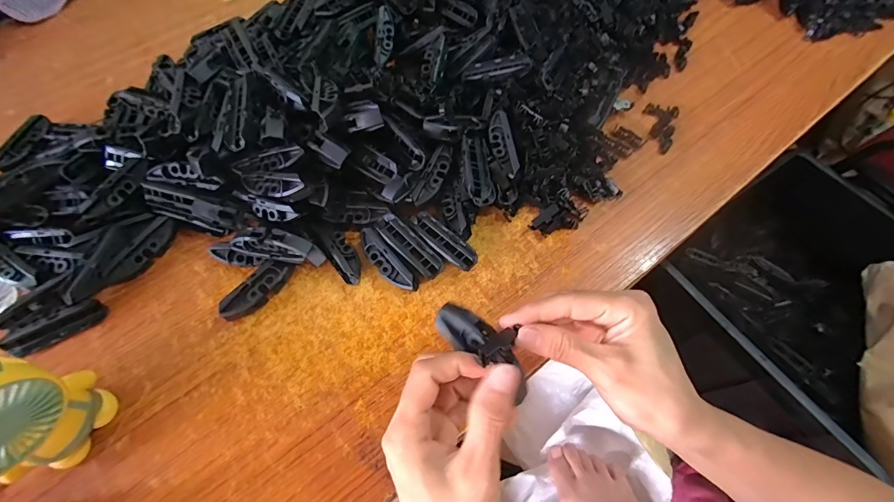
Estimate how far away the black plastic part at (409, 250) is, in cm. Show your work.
Edge pixels: (381, 220), (439, 273)
Actual span ≈ 7.0 cm
Span in pixels = √((439 - 381)² + (273 - 220)²) = 79 px
Focal length ≈ 400 px
Distance = focal length · actual span / span in pixels = 400 · 7.0 / 79 = 35.4 cm
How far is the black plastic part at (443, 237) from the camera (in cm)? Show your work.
Edge pixels: (414, 214), (474, 266)
Actual span ≈ 7.1 cm
Span in pixels = √((474 - 414)² + (266 - 214)²) = 79 px
Distance = focal length · actual span / span in pixels = 400 · 7.1 / 79 = 35.9 cm
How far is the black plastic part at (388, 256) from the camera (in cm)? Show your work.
Edge pixels: (360, 231), (415, 290)
Actual span ≈ 7.0 cm
Span in pixels = √((415 - 360)² + (290 - 231)²) = 81 px
Distance = focal length · actual span / span in pixels = 400 · 7.0 / 81 = 34.6 cm
